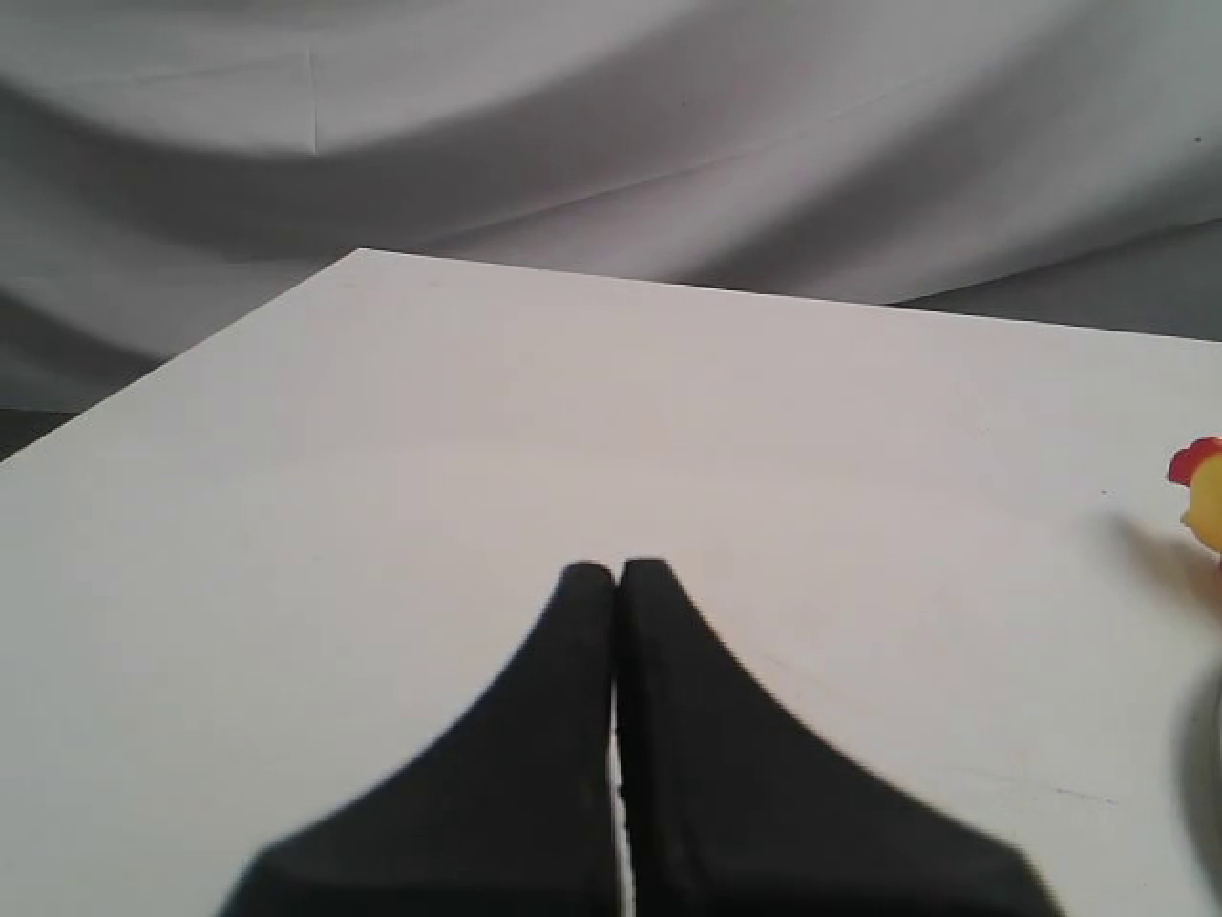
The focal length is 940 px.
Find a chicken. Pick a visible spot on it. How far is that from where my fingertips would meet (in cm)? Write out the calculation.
Where the fingertips would meet: at (620, 666), depth ≈ 12.0 cm
Chicken: at (1194, 469), depth ≈ 42.4 cm
Forward = object depth - fingertip depth = 42.4 - 12.0 = 30.4 cm
Right of the fingertips ≈ 26.0 cm
Down from the fingertips ≈ -0.8 cm
Distance = sqrt(forward^2 + right^2 + down^2) = sqrt(30.4^2 + 26.0^2 + (-0.8)^2) = 40.0 cm
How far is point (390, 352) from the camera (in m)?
0.625
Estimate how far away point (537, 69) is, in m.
0.894
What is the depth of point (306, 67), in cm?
94.4
